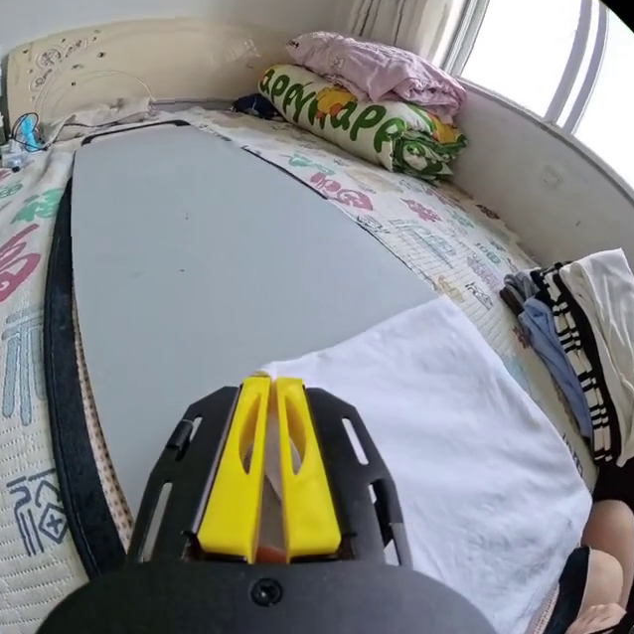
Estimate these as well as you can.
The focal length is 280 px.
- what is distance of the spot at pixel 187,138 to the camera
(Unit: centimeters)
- 112.5 centimeters
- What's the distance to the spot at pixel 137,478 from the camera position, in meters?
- 0.224 meters
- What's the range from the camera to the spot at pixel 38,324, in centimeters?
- 32.2 centimeters
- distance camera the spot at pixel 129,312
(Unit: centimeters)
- 37.1 centimeters
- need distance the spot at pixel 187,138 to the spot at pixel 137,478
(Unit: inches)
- 56.4 inches
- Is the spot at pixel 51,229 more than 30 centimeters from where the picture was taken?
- yes
